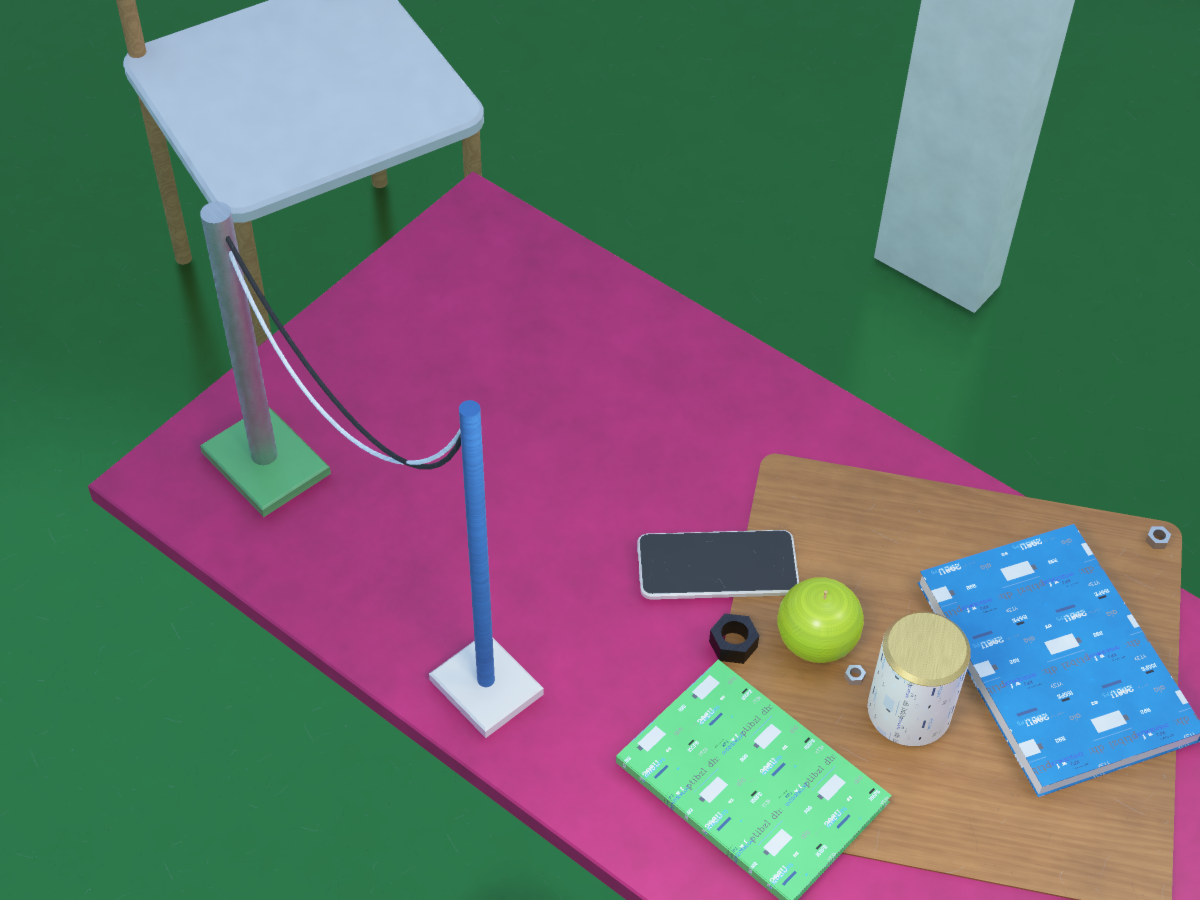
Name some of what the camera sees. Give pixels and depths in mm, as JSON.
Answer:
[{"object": "phone", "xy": [716, 564], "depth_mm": 1776}]

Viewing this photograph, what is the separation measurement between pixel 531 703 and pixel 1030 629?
45.5 centimetres

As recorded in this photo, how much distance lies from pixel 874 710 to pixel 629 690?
0.22 m

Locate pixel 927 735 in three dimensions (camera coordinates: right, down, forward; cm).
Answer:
(28.4, 24.7, 165.2)

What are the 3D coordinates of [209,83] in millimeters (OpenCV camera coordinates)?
(-597, -560, 2914)

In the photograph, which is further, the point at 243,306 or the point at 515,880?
the point at 515,880

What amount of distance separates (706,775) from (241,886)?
1.17m

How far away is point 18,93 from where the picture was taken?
3.57 metres

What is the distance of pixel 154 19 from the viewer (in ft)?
12.17

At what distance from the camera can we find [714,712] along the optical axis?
5.489 ft

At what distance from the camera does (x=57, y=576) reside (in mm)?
2904

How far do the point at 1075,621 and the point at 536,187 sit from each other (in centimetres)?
190.2

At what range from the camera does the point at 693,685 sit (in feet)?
5.54

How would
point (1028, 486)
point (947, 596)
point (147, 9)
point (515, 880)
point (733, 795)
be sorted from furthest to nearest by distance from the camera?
point (147, 9) > point (1028, 486) > point (515, 880) > point (947, 596) > point (733, 795)

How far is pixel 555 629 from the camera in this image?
1.74 metres

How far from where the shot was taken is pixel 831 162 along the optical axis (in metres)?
3.49

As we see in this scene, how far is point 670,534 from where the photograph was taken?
1.80m

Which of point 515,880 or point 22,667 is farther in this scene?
point 22,667
